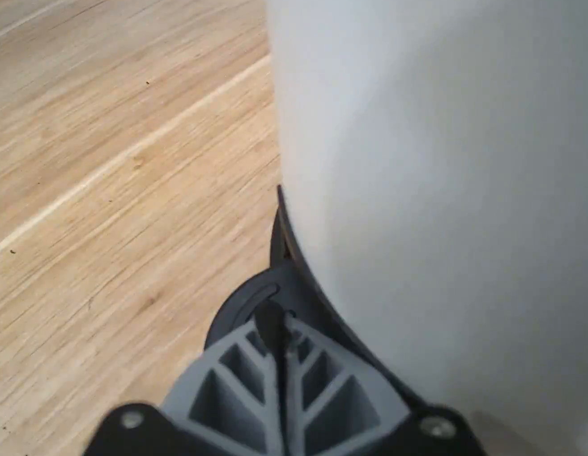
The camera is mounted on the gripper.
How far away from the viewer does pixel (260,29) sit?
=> ~25.9 cm
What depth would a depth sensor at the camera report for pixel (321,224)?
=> ~8.4 cm
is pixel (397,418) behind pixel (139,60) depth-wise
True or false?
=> False
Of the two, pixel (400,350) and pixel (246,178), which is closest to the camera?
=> Pixel (400,350)
